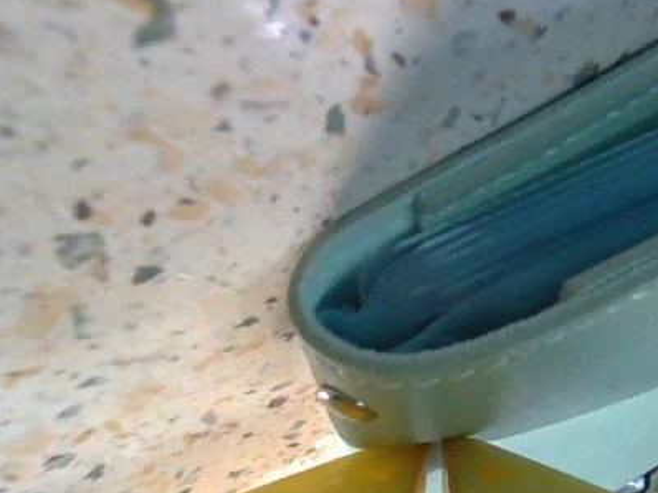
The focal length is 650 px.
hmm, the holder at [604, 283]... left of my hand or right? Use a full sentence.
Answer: Aligning the TCP with the holder at [604, 283] requires a shift to the right.
